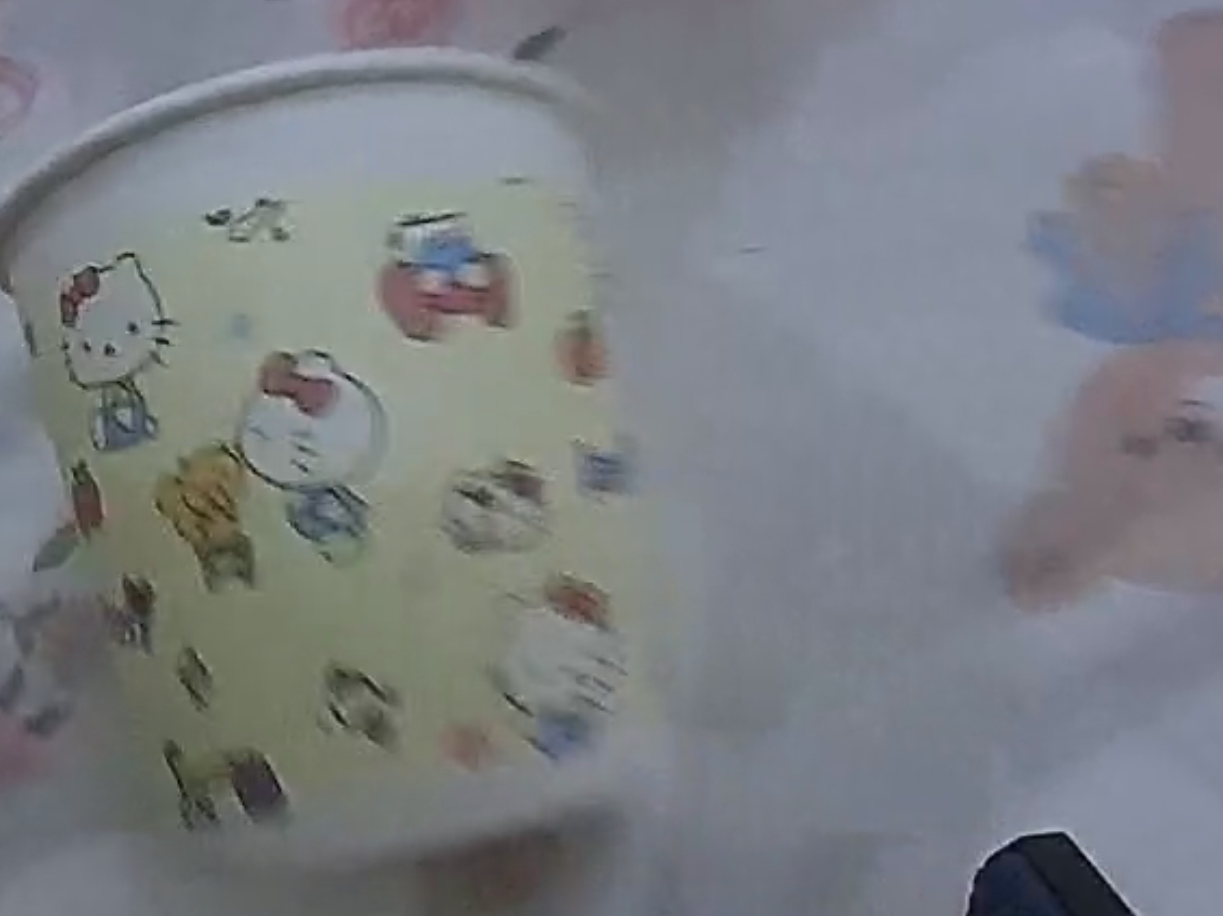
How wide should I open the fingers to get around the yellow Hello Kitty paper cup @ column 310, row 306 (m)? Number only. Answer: 0.056
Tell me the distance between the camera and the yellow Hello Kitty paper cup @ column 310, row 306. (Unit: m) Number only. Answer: 0.118
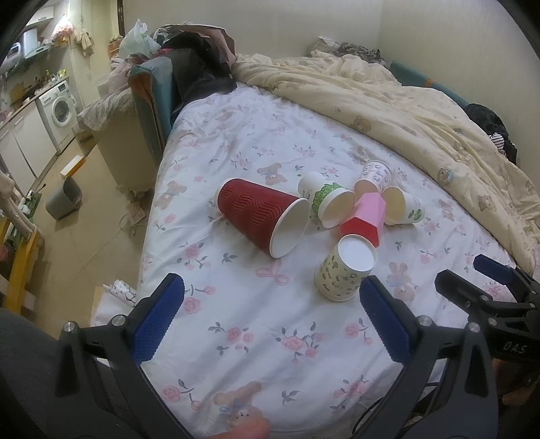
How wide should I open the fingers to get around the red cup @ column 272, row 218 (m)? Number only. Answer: 0.079
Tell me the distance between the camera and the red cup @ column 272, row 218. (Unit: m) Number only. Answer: 0.245
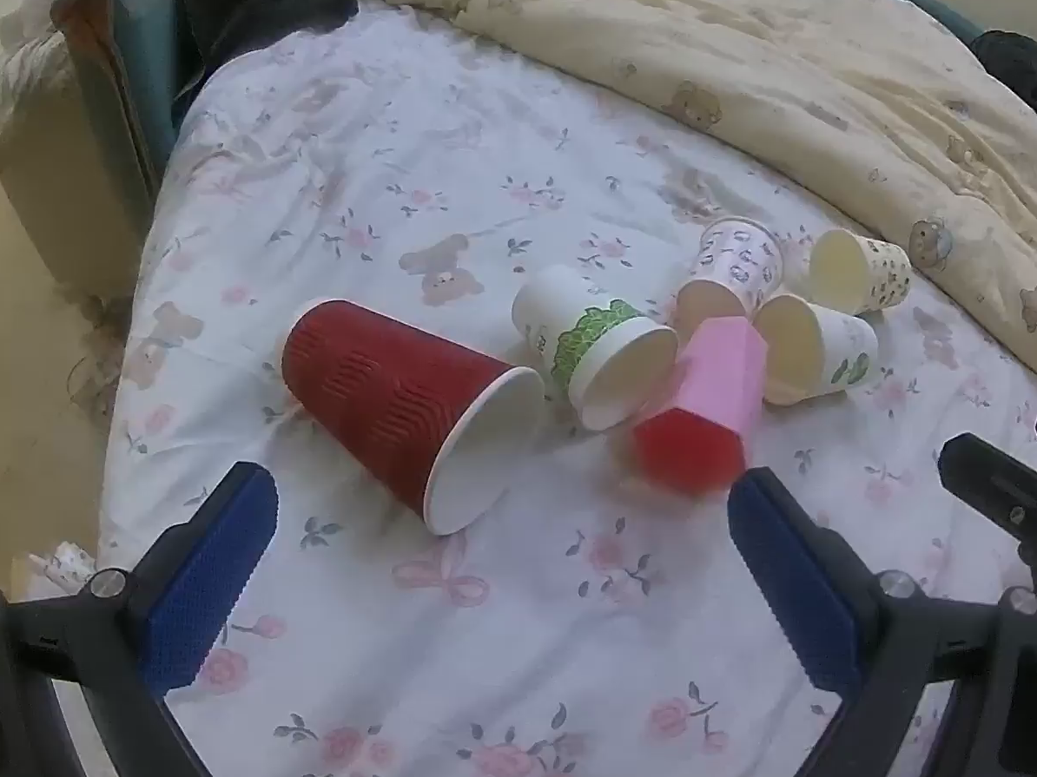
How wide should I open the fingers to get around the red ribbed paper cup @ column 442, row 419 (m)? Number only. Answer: 0.072
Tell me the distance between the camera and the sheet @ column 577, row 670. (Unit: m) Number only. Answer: 0.209
